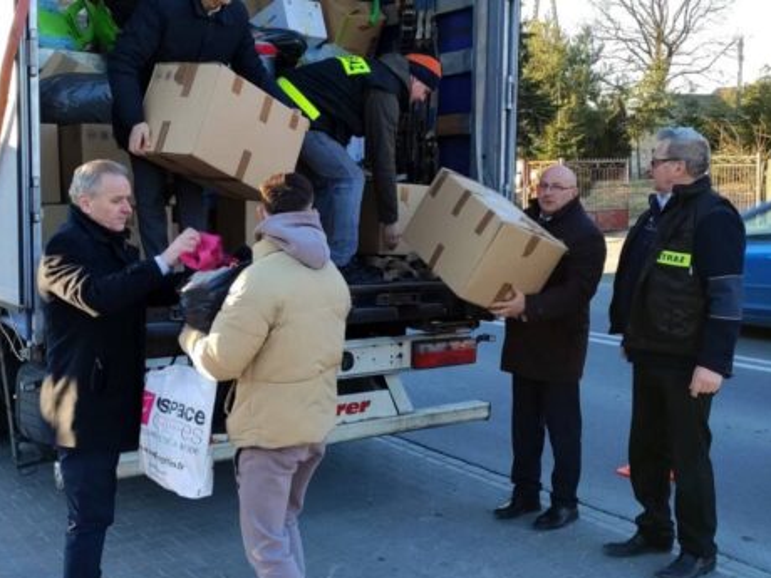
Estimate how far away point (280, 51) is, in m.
5.828
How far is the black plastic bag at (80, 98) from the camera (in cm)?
511.3
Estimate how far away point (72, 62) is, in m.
5.180
